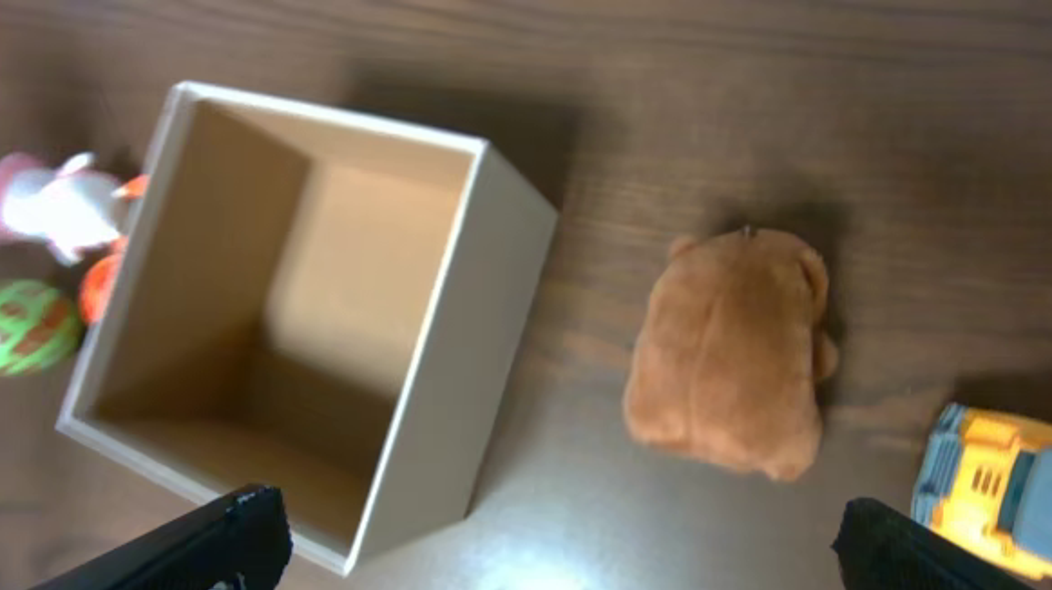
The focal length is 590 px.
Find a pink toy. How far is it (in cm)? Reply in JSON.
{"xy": [58, 207], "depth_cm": 39.5}
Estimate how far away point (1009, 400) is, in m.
0.261
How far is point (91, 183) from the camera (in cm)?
41.5
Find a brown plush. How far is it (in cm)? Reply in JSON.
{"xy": [734, 359], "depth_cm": 21.8}
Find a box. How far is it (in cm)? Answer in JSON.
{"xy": [296, 364], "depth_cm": 37.3}
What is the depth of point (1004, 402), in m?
0.262
